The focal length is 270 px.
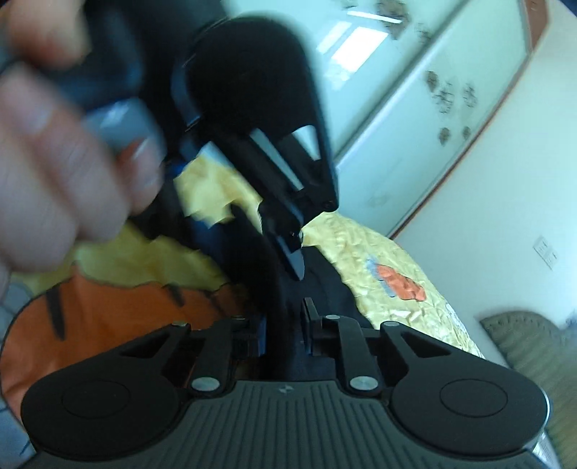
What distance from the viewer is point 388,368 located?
0.07 metres

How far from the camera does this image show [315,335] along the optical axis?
9.6 centimetres

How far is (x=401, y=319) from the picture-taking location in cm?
37.3

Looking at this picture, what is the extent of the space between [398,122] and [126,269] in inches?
44.82

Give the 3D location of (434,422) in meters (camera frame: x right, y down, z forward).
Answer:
(0.030, 0.036, 0.041)

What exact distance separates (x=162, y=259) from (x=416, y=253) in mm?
1570

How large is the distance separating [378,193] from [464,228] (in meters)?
0.57

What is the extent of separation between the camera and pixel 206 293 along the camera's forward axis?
0.567ft

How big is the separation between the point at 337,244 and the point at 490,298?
1246mm

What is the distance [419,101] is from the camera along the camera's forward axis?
93.4 centimetres

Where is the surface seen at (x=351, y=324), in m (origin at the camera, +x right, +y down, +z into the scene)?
(0.022, 0.027, 0.091)

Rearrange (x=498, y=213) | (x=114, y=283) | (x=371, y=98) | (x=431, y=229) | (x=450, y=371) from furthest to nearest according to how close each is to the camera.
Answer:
(x=431, y=229) > (x=498, y=213) > (x=371, y=98) > (x=114, y=283) > (x=450, y=371)

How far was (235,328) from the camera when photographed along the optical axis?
0.09 meters

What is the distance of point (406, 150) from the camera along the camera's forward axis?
3.727 feet

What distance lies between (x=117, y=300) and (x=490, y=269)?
1.57 metres

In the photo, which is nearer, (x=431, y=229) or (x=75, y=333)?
(x=75, y=333)

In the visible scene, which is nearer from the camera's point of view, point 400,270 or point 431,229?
point 400,270

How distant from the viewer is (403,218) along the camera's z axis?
1544 mm

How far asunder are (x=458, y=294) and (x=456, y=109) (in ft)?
3.21

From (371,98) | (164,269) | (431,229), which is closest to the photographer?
(164,269)

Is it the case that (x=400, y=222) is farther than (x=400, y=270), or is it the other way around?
(x=400, y=222)

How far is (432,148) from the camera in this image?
119.9 centimetres

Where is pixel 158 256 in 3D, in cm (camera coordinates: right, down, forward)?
(-8.6, 0.7, 16.7)
